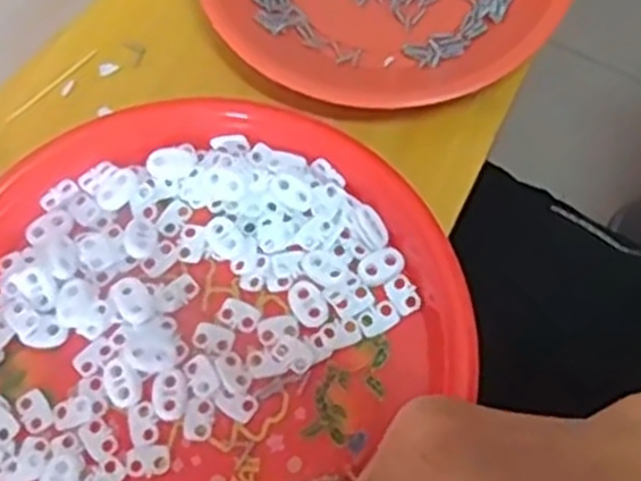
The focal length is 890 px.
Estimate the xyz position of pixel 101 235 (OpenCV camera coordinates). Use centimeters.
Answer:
(-10.2, -0.3, 42.3)

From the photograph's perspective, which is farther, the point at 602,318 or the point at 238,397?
the point at 602,318

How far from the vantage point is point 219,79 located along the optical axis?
0.456 meters

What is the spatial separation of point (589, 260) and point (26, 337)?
29.5 centimetres

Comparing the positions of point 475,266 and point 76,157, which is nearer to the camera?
point 76,157

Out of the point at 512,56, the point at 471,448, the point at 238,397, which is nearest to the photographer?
the point at 471,448

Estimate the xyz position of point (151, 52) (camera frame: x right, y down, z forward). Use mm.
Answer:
(-87, -98, 464)

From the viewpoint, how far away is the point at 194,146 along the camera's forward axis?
43.6 cm

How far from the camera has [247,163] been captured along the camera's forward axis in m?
0.427

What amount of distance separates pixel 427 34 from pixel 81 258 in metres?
0.206

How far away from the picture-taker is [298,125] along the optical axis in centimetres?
42.2

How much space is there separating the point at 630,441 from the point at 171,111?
261 millimetres

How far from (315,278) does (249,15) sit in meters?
0.142

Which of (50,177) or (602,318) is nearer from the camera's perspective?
(50,177)

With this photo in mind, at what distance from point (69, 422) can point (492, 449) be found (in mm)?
217

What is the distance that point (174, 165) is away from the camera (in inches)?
16.78

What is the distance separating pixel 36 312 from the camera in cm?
41.0

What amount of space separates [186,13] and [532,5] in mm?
180

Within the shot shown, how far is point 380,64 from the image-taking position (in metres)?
0.455

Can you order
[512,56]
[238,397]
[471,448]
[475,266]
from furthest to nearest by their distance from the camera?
[475,266] → [512,56] → [238,397] → [471,448]

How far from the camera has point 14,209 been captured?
1.398 ft

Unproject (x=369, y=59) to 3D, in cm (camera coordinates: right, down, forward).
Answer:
(2.5, -9.4, 45.7)

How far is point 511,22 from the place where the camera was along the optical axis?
45.1cm
